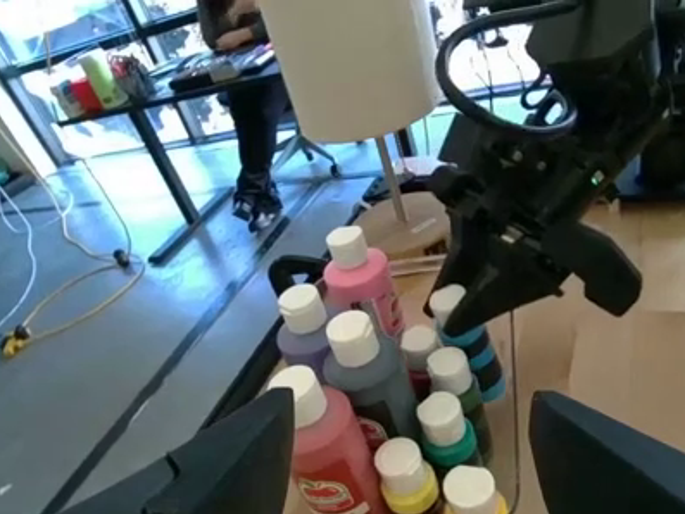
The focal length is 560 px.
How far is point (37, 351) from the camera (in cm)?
248.2
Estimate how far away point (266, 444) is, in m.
0.09
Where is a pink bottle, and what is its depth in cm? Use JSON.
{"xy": [337, 476], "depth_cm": 31.2}
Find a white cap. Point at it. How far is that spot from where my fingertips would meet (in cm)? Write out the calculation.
Where the fingertips would meet: at (411, 413), depth ≈ 11.0 cm
White cap: at (351, 337), depth ≈ 31.6 cm
Forward = object depth − fingertip depth = 31.6 − 11.0 = 20.6 cm
Right of the fingertips ≈ -1.5 cm
Down from the fingertips ≈ -0.7 cm
Straight-line distance = √(forward² + right² + down²) = √(20.6² + (-1.5)² + (-0.7)²) = 20.7 cm
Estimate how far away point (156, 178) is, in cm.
378.0
